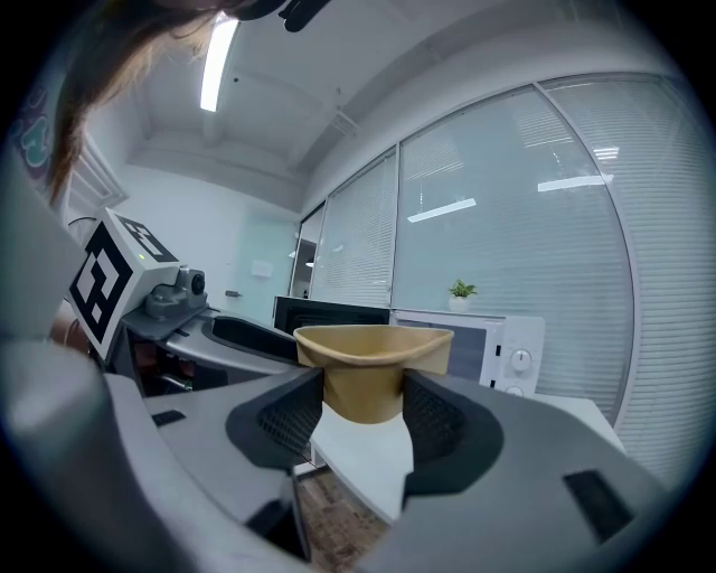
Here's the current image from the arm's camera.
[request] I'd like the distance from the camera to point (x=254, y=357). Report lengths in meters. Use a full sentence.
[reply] Relative to the camera, point (x=254, y=357) sits at a depth of 0.09 meters.
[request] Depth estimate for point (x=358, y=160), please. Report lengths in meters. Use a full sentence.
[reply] The range from the camera to point (x=358, y=160) is 1.51 meters.
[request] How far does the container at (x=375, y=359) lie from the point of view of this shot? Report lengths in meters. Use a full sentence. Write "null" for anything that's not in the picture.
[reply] Measured from the camera, the container at (x=375, y=359) is 0.10 meters away.
